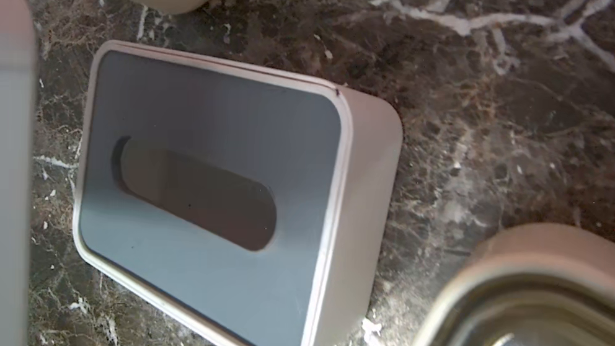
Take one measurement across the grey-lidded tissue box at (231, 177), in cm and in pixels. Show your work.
True size ≈ 12.3 cm
Edges: (200, 333), (254, 66)
Size in pixels = √((254 − 200)² + (333 − 66)²) = 272 px
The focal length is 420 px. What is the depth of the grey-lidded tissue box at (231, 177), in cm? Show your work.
Depth = focal length × true size ÷ size in pixels = 420 × 12.3 ÷ 272 = 19.0 cm
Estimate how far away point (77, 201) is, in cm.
25.6
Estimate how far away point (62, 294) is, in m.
0.370
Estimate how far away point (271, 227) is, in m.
0.184
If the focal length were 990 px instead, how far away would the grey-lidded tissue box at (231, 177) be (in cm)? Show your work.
Depth = focal length × true size ÷ size in pixels = 990 × 12.3 ÷ 272 = 44.8 cm
